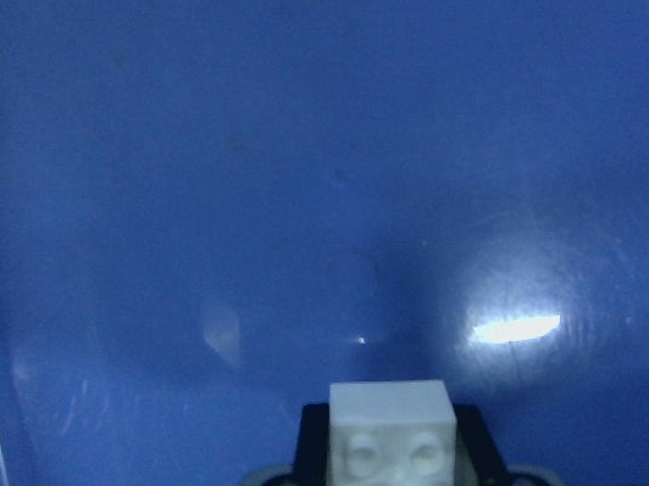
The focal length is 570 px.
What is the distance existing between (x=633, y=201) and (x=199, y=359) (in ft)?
0.476

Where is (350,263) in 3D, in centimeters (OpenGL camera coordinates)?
(0.8, -0.6, -17.4)

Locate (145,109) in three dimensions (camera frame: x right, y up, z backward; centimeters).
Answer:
(-5.2, 3.9, -16.6)

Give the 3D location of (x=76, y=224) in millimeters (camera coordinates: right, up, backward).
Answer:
(-73, 5, -171)

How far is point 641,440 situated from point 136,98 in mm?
196

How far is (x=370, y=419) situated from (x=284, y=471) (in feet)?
0.082

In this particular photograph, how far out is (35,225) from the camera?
171mm

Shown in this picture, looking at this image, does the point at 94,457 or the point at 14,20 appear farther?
the point at 94,457

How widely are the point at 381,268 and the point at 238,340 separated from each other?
5.0 centimetres

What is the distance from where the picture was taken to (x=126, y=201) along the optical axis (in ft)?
0.560

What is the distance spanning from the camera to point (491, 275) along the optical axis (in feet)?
0.578

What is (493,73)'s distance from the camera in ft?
0.546

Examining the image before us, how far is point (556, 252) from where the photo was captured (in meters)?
0.176

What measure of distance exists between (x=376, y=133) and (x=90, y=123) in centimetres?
8.3

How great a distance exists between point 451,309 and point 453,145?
5.2 centimetres

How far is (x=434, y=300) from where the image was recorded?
0.177 m

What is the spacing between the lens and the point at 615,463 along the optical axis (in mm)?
188

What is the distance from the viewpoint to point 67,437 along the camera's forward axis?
18.2cm

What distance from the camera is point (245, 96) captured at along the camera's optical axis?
0.166 metres
